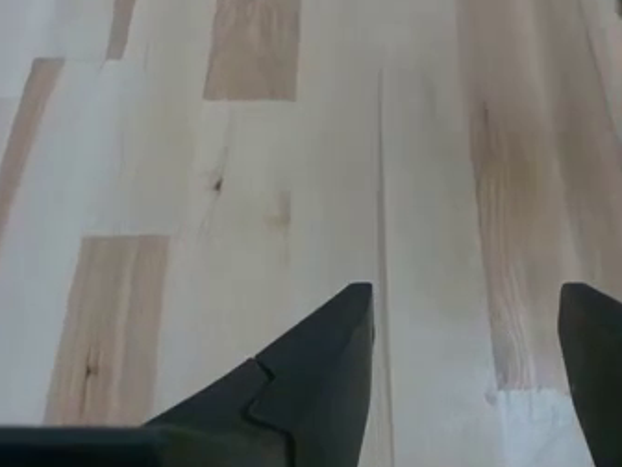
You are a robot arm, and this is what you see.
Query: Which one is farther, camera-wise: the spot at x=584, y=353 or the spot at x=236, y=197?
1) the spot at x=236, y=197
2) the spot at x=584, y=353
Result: 1
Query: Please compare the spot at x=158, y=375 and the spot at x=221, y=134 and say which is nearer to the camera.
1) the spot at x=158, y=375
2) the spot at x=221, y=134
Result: 1
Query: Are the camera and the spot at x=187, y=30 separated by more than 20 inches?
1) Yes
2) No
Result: 2
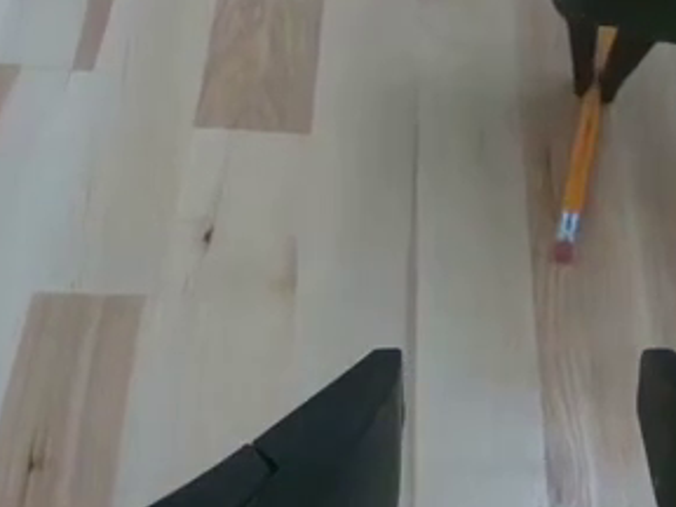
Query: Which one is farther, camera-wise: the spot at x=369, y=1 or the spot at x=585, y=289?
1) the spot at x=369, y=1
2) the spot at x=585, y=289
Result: 1
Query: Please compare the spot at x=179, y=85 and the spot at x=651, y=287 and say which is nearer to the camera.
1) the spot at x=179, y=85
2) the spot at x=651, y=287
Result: 2
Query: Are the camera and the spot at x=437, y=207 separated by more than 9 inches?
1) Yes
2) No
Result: 1
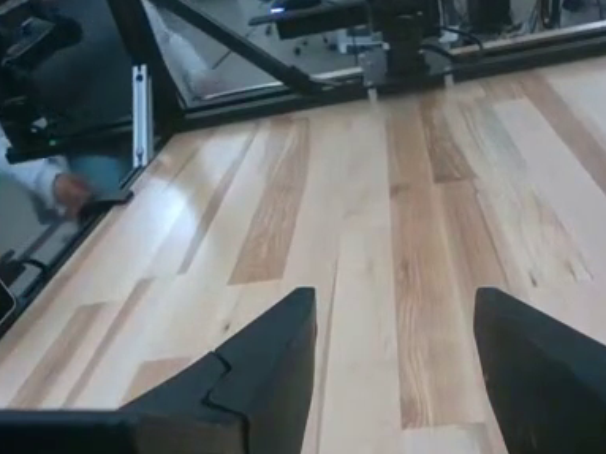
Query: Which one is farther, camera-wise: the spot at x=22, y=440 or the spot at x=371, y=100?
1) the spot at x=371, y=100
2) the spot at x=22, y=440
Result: 1
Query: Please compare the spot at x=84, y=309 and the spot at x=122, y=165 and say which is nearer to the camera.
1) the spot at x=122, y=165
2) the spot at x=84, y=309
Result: 2
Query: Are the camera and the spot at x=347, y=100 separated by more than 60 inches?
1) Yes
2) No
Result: 2
